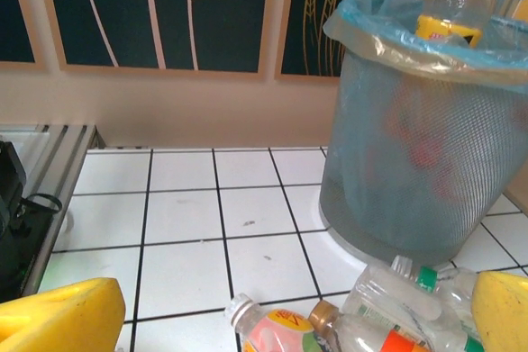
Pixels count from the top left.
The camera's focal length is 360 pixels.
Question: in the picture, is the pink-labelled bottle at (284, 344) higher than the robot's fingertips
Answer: No.

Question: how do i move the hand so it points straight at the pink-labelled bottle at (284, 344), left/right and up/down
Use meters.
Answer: Just 0.006 m left and 0.196 m down.

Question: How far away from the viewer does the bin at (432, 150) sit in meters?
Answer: About 0.334 m.

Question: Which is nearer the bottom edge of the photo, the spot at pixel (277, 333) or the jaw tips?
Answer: The spot at pixel (277, 333) is nearer the bottom of the photo than the jaw tips.

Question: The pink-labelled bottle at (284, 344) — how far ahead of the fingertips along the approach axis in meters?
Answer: 0.130 m in the pointing direction.

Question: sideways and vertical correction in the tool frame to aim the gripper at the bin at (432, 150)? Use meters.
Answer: The gripper should go 0.133 m right and 0.066 m down.

